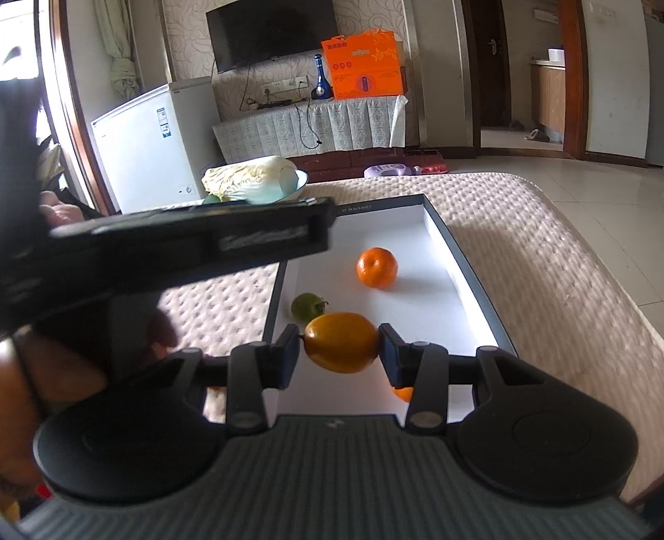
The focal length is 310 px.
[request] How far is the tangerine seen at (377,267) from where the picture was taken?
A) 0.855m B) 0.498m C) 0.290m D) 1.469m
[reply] C)
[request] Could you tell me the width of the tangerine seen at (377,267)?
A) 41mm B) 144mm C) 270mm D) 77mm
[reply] A)
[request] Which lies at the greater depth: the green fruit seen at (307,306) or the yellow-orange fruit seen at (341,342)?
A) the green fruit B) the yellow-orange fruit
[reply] A)
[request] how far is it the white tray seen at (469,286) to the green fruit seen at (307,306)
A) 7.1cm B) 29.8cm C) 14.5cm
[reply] C)
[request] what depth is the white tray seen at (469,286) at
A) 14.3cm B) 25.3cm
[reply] B)
